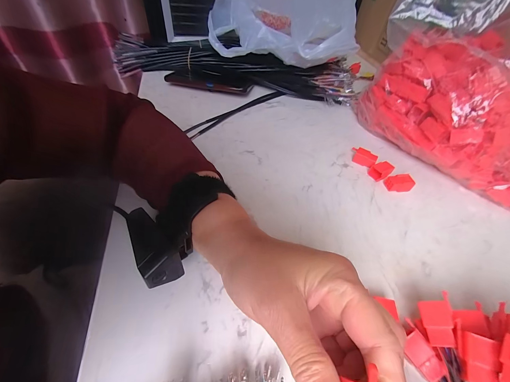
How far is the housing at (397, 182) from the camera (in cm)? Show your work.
Edges: (384, 185), (414, 181)
Real size ≈ 4.1 cm
Apparent size = √((414 - 384)² + (185 - 181)²) = 30 px
Focal length ≈ 230 px
Depth = focal length · real size / apparent size = 230 · 4.1 / 30 = 31.4 cm
